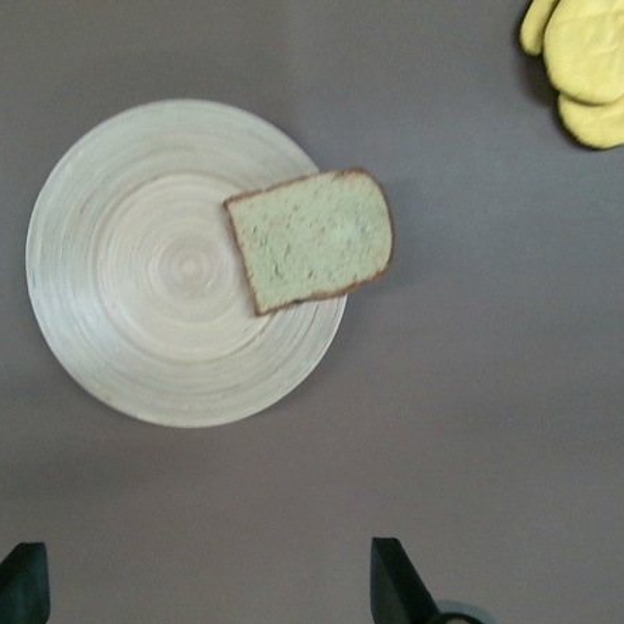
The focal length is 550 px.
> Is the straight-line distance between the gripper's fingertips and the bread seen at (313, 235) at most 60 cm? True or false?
True.
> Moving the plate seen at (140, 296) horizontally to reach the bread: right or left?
right
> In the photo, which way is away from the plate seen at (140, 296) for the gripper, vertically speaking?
down
